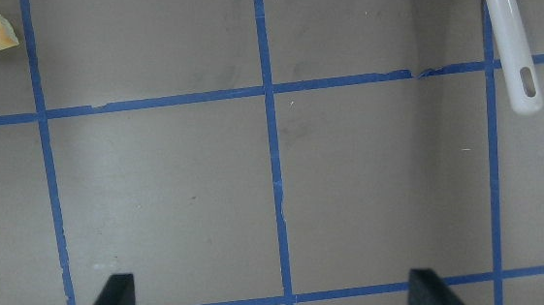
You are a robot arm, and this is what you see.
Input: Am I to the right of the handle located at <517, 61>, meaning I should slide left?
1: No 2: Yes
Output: 1
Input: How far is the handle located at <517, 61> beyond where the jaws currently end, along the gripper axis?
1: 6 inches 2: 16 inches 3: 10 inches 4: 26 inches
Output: 3
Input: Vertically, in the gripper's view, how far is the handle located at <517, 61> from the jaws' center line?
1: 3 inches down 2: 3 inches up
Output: 2
